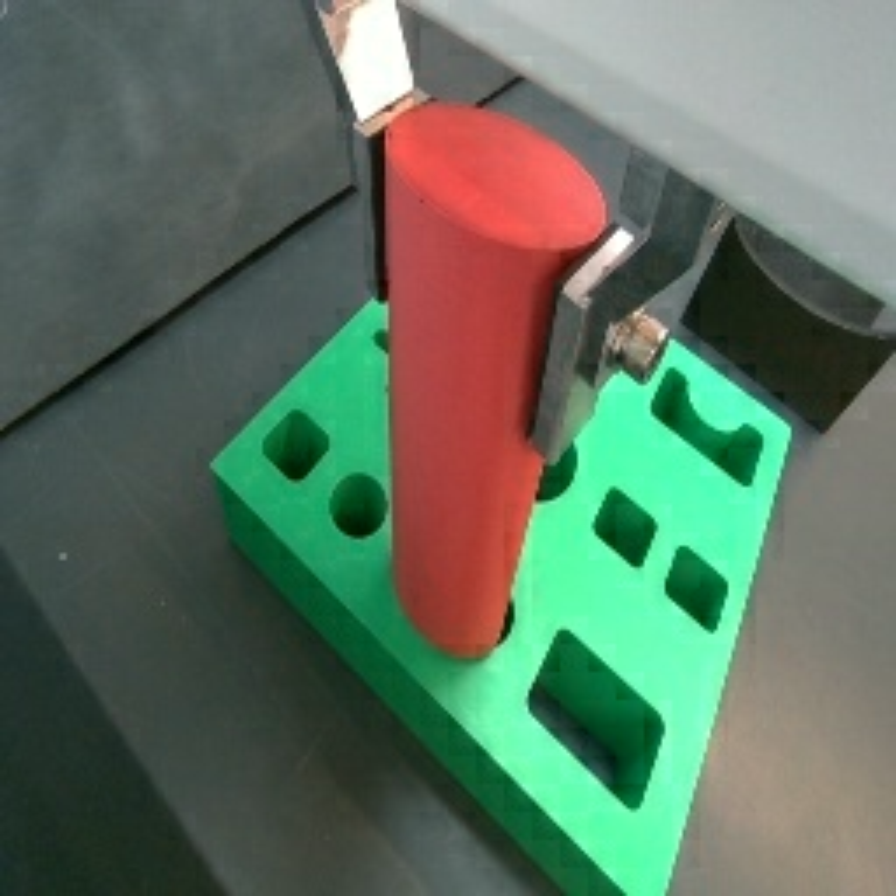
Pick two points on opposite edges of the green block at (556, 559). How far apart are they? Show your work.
Physical span ≈ 24.0 cm
Edges: (397, 712), (733, 390)
Span in the image = sqrt((733 - 397)^2 + (712 - 390)^2) = 465 px
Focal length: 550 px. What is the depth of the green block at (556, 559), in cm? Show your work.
Depth = focal length * physical span / span in the image = 550 * 24.0 / 465 = 28.4 cm
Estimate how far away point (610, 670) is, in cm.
23.7
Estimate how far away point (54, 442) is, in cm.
30.4
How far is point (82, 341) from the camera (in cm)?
32.0
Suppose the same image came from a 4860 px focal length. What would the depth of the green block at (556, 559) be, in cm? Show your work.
Depth = focal length * physical span / span in the image = 4860 * 24.0 / 465 = 250.8 cm
